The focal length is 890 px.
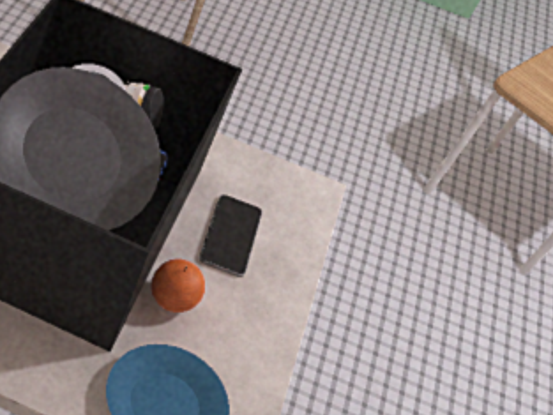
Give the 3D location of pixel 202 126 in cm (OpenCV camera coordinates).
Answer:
(-11.6, -12.7, 140.4)

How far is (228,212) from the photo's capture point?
1423mm

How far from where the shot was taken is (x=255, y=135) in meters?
2.971

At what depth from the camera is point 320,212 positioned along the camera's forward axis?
1.505m

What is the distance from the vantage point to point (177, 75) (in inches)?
53.20

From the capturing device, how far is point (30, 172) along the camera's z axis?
3.680 feet

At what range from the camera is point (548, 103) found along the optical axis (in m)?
2.752

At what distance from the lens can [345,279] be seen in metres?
2.674

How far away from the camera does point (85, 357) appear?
1162mm
